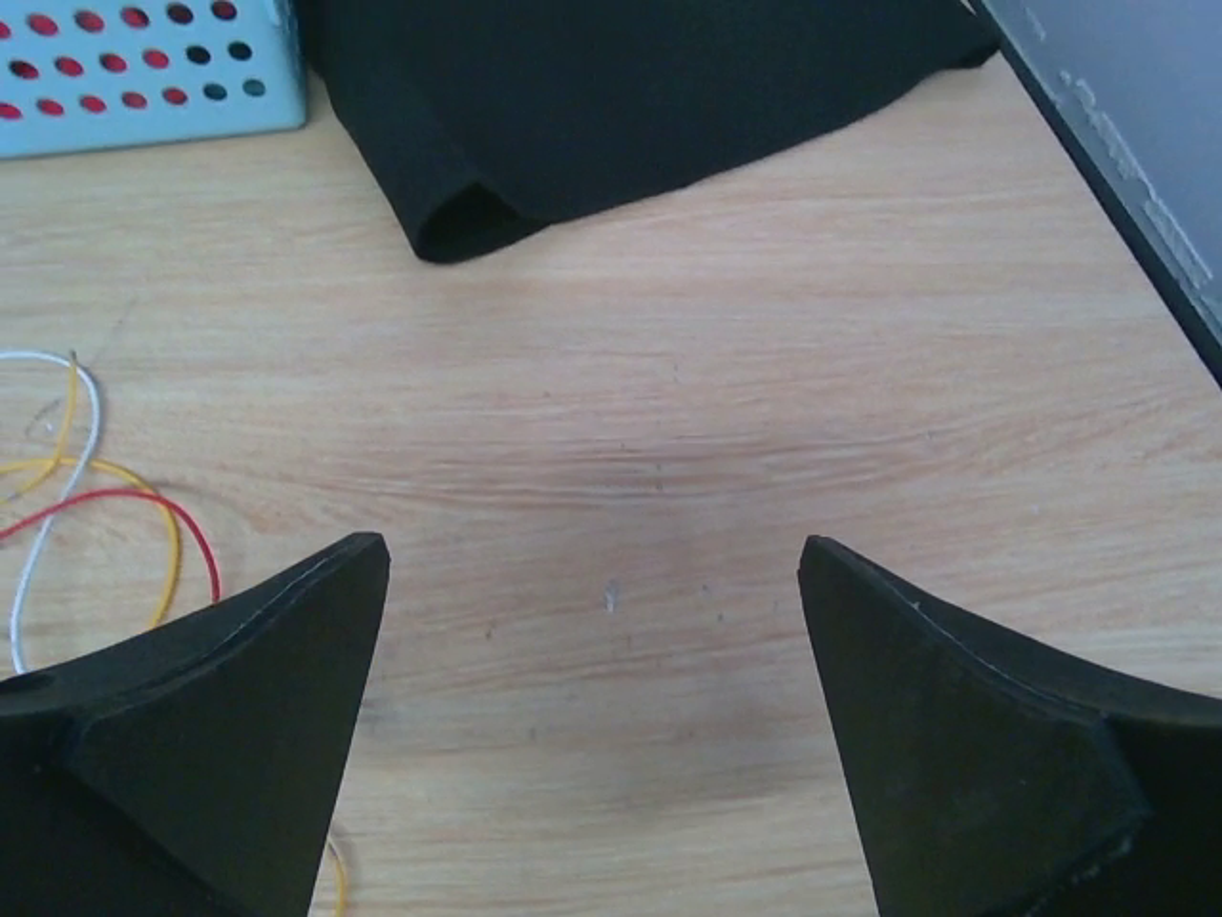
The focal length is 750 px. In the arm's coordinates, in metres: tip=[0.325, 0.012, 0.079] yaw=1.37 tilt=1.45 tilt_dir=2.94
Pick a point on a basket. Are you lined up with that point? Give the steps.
Basket: at (100, 75)
Spot straight below the gripper: (595, 667)
Error right in the image ≈ -0.185 m
Error up in the image ≈ 0.201 m
Image right, in the arm's axes = (cos(yaw), sin(yaw)) = (cos(1.37), sin(1.37)) = (0.199, 0.980)
Image up, in the arm's axes = (-sin(yaw), cos(yaw)) = (-0.980, 0.199)
Move = error right × image right + error up × image up = -0.185 × (0.199, 0.980) + 0.201 × (-0.980, 0.199) = (-0.234, -0.141) m
Target = tip + move = (0.325, 0.012) + (-0.234, -0.141) = (0.091, -0.129) m
Distance to move = √((-0.234)² + (-0.141)²) = 0.273 m
Lined up (within 0.02 m)? 0.273 ≥ 0.02, so no
